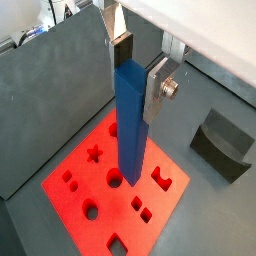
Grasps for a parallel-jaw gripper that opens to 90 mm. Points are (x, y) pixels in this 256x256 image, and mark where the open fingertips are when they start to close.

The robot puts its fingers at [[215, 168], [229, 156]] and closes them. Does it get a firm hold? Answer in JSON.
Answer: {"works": true}

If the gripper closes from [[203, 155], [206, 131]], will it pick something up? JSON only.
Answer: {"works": true}

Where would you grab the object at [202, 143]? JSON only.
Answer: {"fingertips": [[230, 153], [245, 187]]}

